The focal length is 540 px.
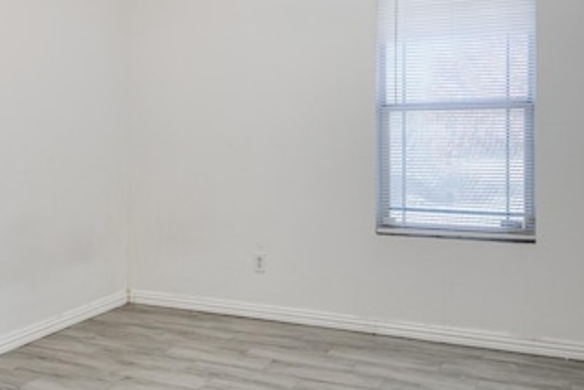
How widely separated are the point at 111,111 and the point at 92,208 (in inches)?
27.9

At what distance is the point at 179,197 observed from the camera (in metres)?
3.89

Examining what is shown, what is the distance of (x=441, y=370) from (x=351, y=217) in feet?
3.42

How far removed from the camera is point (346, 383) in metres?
2.65

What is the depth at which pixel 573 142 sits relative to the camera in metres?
2.88

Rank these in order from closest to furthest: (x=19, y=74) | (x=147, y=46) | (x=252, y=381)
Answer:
(x=252, y=381) < (x=19, y=74) < (x=147, y=46)

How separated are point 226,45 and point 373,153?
1.27 metres

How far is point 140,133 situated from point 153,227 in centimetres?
70

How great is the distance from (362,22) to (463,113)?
2.74 ft

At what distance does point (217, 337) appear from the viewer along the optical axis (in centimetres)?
332

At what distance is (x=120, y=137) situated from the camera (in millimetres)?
3968

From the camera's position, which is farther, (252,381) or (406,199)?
(406,199)

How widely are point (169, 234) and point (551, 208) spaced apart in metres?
2.53

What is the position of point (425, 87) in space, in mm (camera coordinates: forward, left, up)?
(3177, -793, 641)

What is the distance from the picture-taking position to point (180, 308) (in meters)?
3.91

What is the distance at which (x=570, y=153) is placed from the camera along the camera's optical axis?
9.50 ft

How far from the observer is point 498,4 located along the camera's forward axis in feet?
9.83

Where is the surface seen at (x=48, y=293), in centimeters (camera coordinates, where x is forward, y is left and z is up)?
(344, 153, -62)

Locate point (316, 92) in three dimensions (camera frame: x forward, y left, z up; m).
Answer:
(3.43, -0.16, 0.65)

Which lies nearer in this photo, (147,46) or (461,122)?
(461,122)

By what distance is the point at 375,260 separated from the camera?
132 inches

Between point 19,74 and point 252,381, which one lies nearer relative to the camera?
point 252,381

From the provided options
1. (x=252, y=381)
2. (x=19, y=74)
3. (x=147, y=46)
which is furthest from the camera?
(x=147, y=46)
